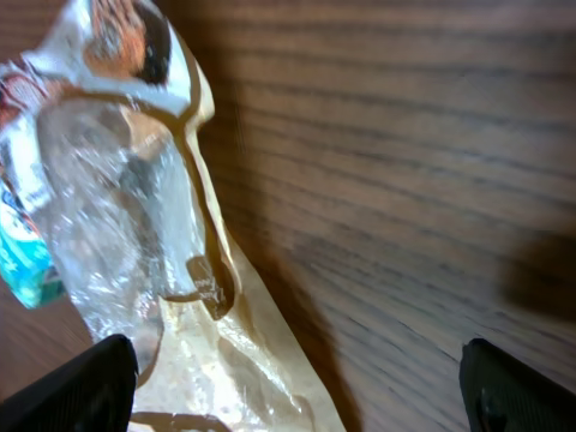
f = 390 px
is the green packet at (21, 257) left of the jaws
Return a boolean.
True

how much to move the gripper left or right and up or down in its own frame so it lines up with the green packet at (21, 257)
Left: 6.2 inches / down: 1.5 inches

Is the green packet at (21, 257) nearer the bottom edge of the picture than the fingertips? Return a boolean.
False

